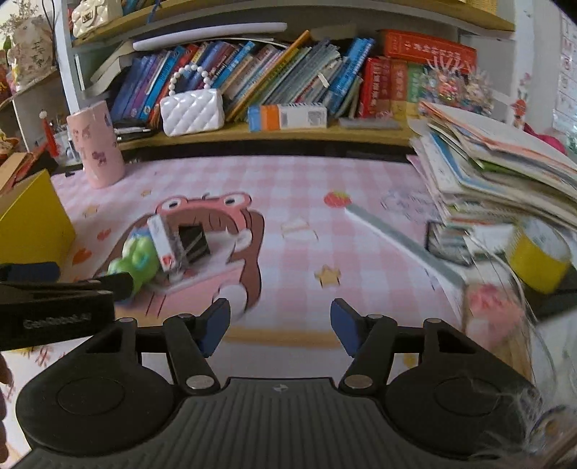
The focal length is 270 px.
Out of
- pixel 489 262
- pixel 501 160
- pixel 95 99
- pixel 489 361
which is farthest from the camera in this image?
pixel 95 99

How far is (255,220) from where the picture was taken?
340mm

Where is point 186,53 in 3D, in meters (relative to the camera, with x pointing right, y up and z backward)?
(-0.198, 0.397, -0.448)

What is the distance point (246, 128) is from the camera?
499 millimetres

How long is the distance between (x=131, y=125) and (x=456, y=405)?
705mm

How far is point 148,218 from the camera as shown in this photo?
1.177 ft

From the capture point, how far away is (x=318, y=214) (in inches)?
13.50

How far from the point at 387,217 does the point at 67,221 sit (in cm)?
46.7

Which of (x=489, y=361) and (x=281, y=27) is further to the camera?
(x=281, y=27)

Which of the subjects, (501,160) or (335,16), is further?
(335,16)

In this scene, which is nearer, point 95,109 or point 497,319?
point 497,319

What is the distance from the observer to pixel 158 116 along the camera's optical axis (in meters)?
0.526

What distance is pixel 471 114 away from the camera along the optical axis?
321 mm

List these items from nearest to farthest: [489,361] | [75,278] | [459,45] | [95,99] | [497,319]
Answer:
[489,361]
[497,319]
[75,278]
[459,45]
[95,99]

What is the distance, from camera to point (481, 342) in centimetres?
17.0

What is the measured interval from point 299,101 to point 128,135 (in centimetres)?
40.2

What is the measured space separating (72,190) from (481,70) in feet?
3.079

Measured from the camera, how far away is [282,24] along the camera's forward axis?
394 millimetres

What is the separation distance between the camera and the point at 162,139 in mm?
510

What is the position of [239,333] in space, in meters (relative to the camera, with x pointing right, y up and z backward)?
(-0.035, -0.081, -0.221)

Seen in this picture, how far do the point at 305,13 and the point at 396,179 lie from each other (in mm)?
401

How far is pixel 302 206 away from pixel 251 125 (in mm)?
223

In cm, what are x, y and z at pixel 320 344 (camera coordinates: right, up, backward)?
(3.3, -8.6, -20.9)
